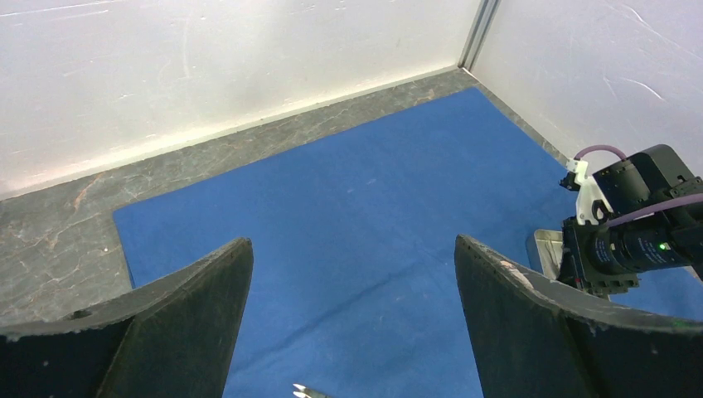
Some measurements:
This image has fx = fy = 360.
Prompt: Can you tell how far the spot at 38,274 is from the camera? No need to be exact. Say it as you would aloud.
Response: Forty-seven centimetres.

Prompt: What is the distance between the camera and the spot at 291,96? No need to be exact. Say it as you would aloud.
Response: Seventy centimetres.

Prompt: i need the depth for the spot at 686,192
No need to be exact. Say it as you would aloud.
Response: Thirty-four centimetres.

